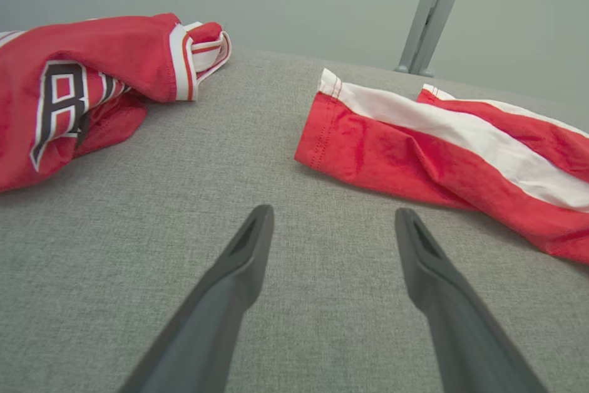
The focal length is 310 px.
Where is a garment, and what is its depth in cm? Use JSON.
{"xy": [42, 86], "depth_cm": 16.1}
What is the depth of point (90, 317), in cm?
14.2
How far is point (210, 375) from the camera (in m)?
0.062
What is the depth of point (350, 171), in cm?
21.4
